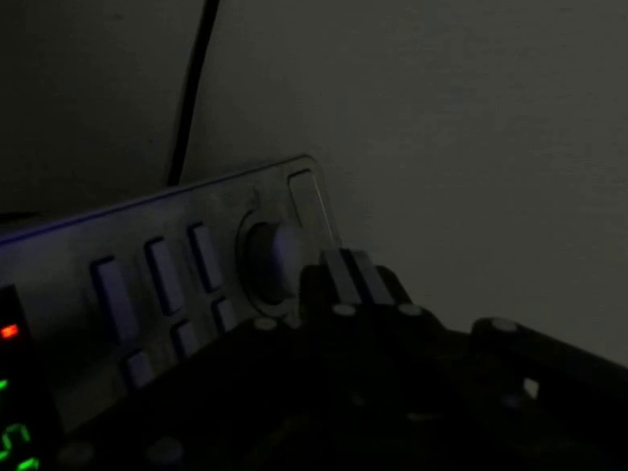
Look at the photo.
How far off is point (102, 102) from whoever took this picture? 35.9 cm.
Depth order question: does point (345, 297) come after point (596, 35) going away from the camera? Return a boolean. False
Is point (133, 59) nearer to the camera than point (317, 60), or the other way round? Point (317, 60).
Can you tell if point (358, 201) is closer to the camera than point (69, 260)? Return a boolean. False
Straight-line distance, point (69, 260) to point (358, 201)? 18.4 cm.
